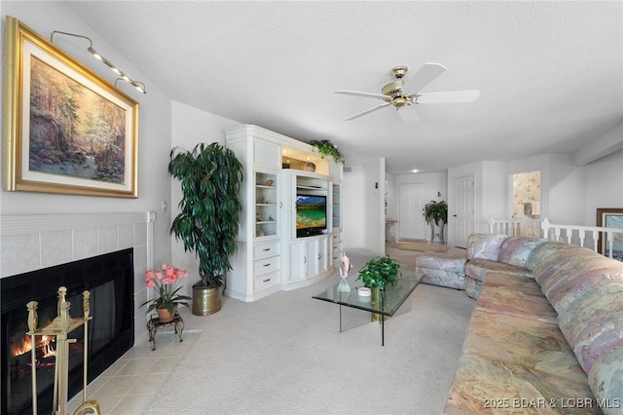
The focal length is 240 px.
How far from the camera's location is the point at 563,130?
357 cm

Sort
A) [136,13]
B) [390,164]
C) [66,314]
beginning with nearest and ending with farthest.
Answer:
1. [66,314]
2. [136,13]
3. [390,164]

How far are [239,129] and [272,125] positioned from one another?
0.56 m

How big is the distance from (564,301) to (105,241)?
3073 mm

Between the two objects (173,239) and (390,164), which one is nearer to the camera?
(173,239)

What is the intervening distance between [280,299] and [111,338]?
1.69m

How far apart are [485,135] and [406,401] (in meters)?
4.09

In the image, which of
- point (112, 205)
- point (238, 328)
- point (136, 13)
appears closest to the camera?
point (136, 13)

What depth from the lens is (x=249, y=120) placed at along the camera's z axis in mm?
3256

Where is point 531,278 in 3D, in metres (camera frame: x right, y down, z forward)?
(2.29, 0.73, 2.48)

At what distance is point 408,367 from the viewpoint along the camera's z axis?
5.72 ft

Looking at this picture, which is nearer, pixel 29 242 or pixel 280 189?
pixel 29 242

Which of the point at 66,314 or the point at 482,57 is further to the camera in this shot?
the point at 482,57

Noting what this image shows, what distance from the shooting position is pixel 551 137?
396cm

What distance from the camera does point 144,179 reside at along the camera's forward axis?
2.24 meters

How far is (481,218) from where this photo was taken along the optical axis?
19.9 feet

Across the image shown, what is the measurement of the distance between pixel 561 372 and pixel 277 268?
2.81 metres

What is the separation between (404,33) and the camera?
61.9 inches

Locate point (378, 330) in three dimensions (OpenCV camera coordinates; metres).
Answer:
(0.64, 1.17, 2.28)

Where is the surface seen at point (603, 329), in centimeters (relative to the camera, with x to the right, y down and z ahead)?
(126, 53, 103)

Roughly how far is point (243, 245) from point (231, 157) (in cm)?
111

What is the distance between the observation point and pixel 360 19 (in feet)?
4.82

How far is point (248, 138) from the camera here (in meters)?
2.96
